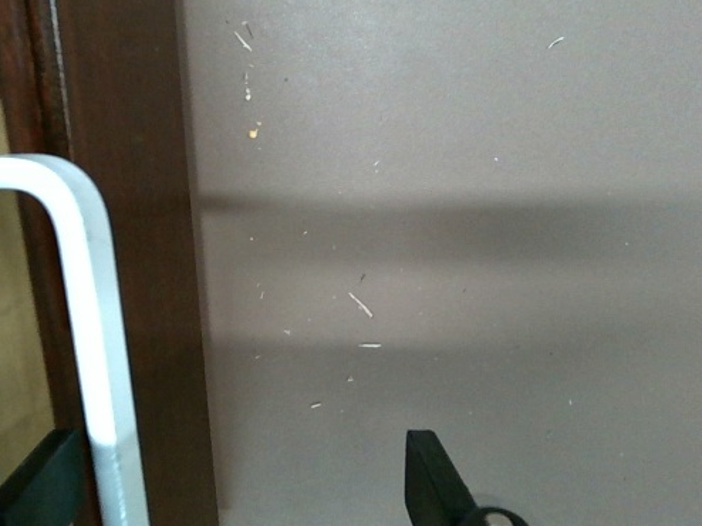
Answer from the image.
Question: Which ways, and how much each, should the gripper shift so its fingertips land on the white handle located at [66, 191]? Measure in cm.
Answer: 4.0 cm left, 7.6 cm up and 2.7 cm back, gripper frame.

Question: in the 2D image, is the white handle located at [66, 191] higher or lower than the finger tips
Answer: In the 2D image, the white handle located at [66, 191] appears higher than the finger tips.

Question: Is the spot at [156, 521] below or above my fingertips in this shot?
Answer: The spot at [156, 521] appears below the fingertips in the shot.

